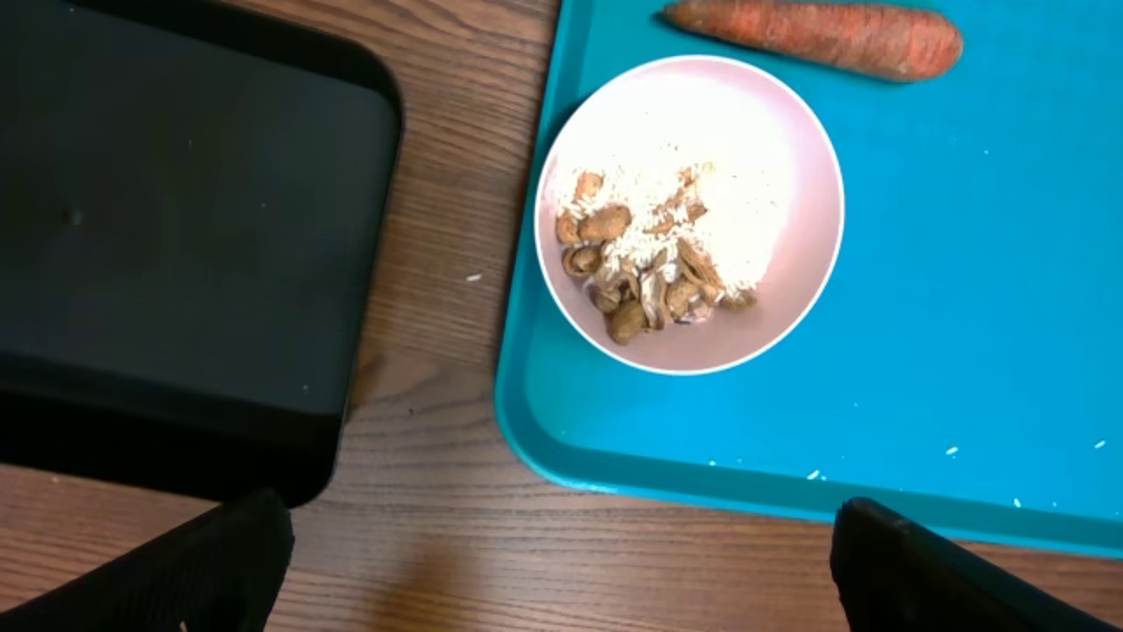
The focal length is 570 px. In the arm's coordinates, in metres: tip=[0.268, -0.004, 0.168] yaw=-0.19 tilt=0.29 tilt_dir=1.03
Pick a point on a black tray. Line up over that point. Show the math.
Black tray: at (200, 120)
Where the gripper would land: (523, 325)
Error right in the picture ≈ -0.132 m
Error up in the picture ≈ 0.087 m
Picture right, in the arm's axes = (cos(yaw), sin(yaw)) = (cos(-0.19), sin(-0.19)) = (0.982, -0.189)
Picture up, in the arm's axes = (-sin(yaw), cos(yaw)) = (0.189, 0.982)
Move = error right × picture right + error up × picture up = -0.132 × (0.982, -0.189) + 0.087 × (0.189, 0.982) = (-0.113, 0.110) m
Goal = tip + move = (0.268, -0.004) + (-0.113, 0.110) = (0.155, 0.106) m
Length of the move = √((-0.113)² + 0.110²) = 0.158 m
Lined up already (within 0.02 m)? 0.158 ≥ 0.02, so no
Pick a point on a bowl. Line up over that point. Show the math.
Bowl: at (711, 97)
Where the gripper would land: (523, 325)
Error right in the picture ≈ 0.072 m
Error up in the picture ≈ 0.094 m
Picture right, in the arm's axes = (cos(yaw), sin(yaw)) = (cos(-0.19), sin(-0.19)) = (0.982, -0.189)
Picture up, in the arm's axes = (-sin(yaw), cos(yaw)) = (0.189, 0.982)
Move = error right × picture right + error up × picture up = 0.072 × (0.982, -0.189) + 0.094 × (0.189, 0.982) = (0.088, 0.079) m
Goal = tip + move = (0.268, -0.004) + (0.088, 0.079) = (0.356, 0.075) m
Length of the move = √(0.088² + 0.079²) = 0.118 m
Lined up already (within 0.02 m)? 0.118 ≥ 0.02, so no
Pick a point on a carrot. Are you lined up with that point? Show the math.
Carrot: at (890, 43)
Where the gripper would land: (523, 325)
Error right in the picture ≈ 0.149 m
Error up in the picture ≈ 0.119 m
Picture right, in the arm's axes = (cos(yaw), sin(yaw)) = (cos(-0.19), sin(-0.19)) = (0.982, -0.189)
Picture up, in the arm's axes = (-sin(yaw), cos(yaw)) = (0.189, 0.982)
Move = error right × picture right + error up × picture up = 0.149 × (0.982, -0.189) + 0.119 × (0.189, 0.982) = (0.169, 0.089) m
Goal = tip + move = (0.268, -0.004) + (0.169, 0.089) = (0.437, 0.085) m
Length of the move = √(0.169² + 0.089²) = 0.191 m
Lined up (within 0.02 m)? 0.191 ≥ 0.02, so no
